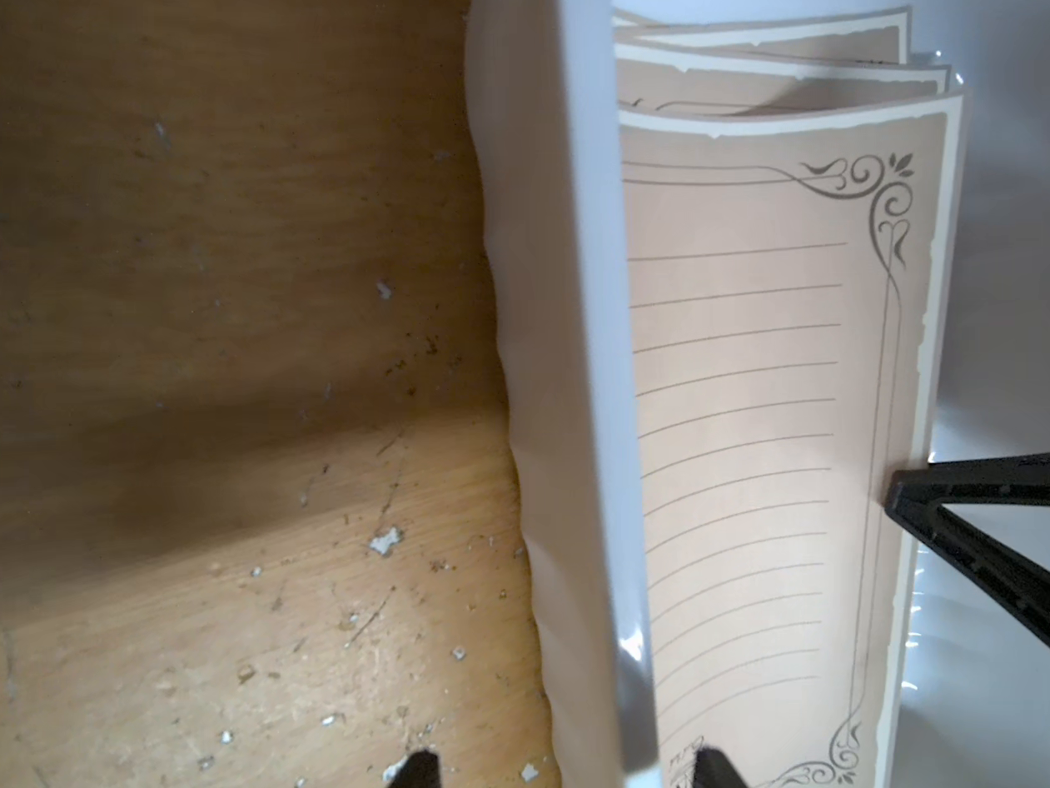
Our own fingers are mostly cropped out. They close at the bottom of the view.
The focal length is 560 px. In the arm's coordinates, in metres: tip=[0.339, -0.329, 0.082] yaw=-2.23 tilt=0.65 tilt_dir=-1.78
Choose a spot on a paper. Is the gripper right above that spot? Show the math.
Paper: at (788, 218)
Spot straight below the gripper: (417, 621)
Gap right in the picture ~ 0.117 m
Gap up in the picture ~ 0.102 m
Picture right, in the arm's axes = (cos(yaw), sin(yaw)) = (cos(-2.23), sin(-2.23)) = (-0.612, -0.790)
Picture up, in the arm's axes = (-sin(yaw), cos(yaw)) = (0.790, -0.612)
Move = gap right * picture right + gap up * picture up = 0.117 * (-0.612, -0.790) + 0.102 * (0.790, -0.612) = (0.009, -0.155) m
Goal = tip + move = (0.339, -0.329) + (0.009, -0.155) = (0.348, -0.484) m
Distance to move = sqrt(0.009**2 + (-0.155)**2) = 0.155 m
Lined up (within 0.02 m)? 0.155 >= 0.02, so no
